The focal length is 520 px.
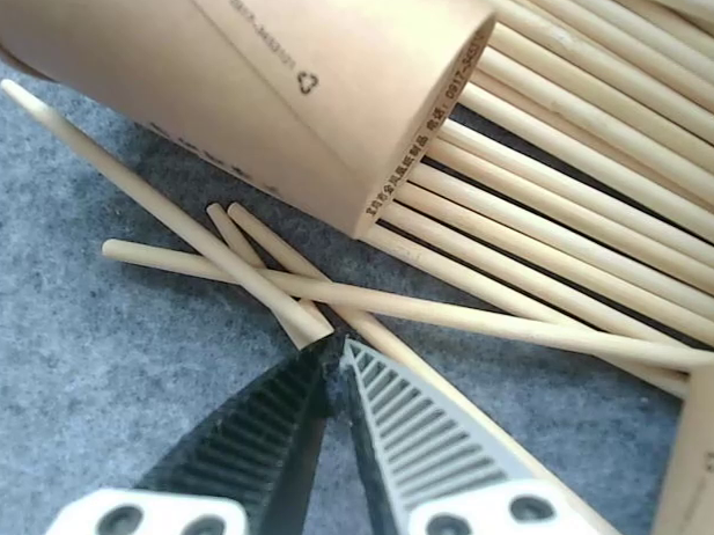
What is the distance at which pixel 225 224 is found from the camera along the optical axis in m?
0.142

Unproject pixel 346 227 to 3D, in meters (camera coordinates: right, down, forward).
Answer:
(-0.002, -0.008, 0.105)

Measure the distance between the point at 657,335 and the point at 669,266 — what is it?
0.017 metres

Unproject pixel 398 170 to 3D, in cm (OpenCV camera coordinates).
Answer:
(1.1, -2.5, 13.5)

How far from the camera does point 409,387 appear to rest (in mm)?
104

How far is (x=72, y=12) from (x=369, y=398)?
0.090 m

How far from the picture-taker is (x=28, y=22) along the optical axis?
100mm

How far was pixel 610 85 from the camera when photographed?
0.133 meters

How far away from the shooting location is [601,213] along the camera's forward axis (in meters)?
0.132

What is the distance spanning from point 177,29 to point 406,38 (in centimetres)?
3.9

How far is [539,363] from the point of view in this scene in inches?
5.25

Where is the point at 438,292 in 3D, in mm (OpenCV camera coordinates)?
(21, 7, 138)

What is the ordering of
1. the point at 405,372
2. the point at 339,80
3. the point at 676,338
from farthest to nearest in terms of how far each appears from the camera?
the point at 676,338 > the point at 405,372 > the point at 339,80

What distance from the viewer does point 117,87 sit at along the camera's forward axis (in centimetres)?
10.3

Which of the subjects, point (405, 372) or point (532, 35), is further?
point (532, 35)

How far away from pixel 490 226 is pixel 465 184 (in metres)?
0.013

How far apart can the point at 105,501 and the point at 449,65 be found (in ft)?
0.269

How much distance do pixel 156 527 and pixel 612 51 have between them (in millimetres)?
144

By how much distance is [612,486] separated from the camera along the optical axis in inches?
5.05

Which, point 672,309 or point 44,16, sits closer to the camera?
point 44,16

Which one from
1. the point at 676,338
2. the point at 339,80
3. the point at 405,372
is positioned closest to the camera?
the point at 339,80

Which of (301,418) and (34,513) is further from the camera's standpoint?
(34,513)

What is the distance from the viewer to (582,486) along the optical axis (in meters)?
0.129
